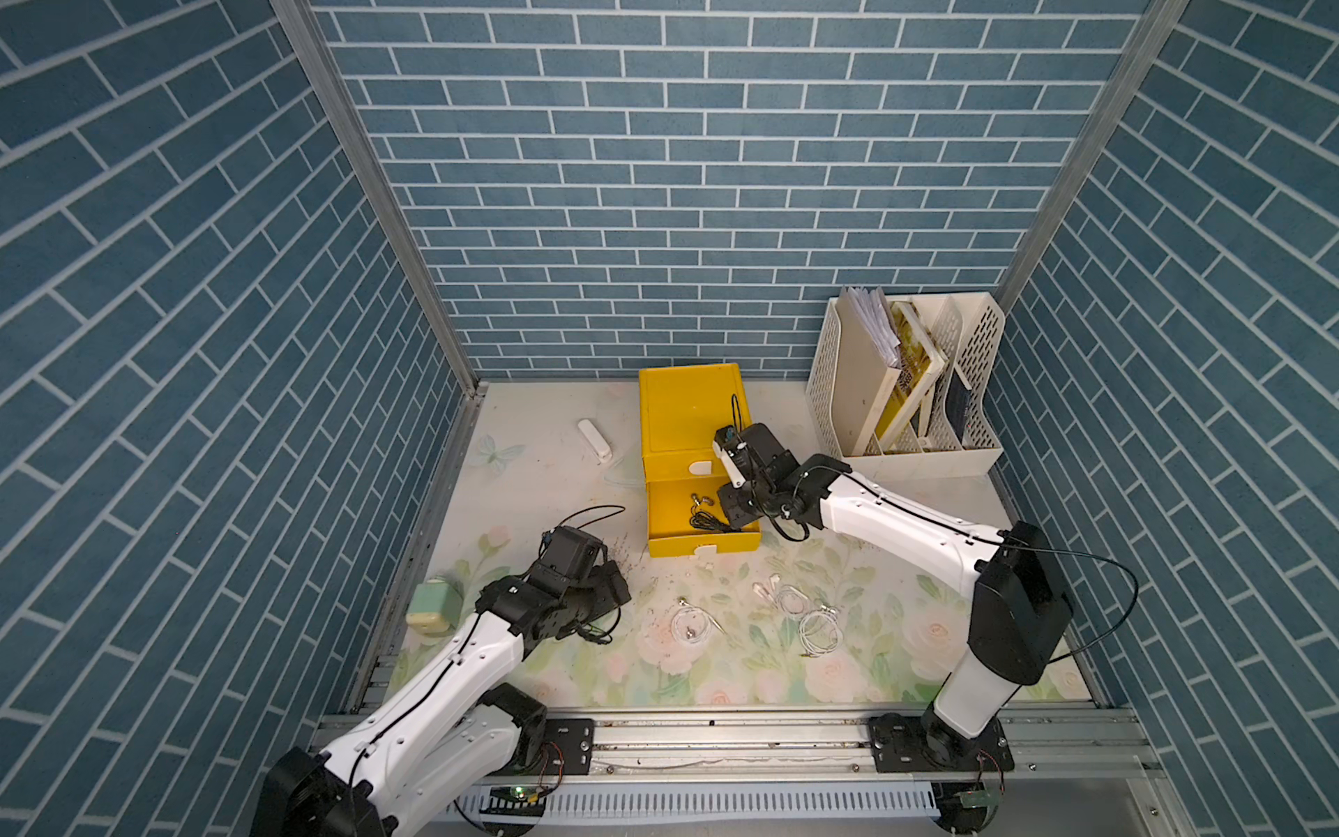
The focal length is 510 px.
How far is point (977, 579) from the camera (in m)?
0.456
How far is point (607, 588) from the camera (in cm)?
74.0
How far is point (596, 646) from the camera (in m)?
0.844
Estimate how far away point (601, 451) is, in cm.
106.8
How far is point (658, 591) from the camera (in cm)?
90.7
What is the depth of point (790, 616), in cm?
87.4
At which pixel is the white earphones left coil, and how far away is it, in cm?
(690, 623), 86.9 cm
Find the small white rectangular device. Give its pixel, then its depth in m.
(598, 442), 1.084 m
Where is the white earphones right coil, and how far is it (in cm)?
(819, 632), 85.6 cm
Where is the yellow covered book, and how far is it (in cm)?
(920, 365), 91.7 cm
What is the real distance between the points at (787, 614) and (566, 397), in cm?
69.8
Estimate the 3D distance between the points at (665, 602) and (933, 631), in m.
0.456
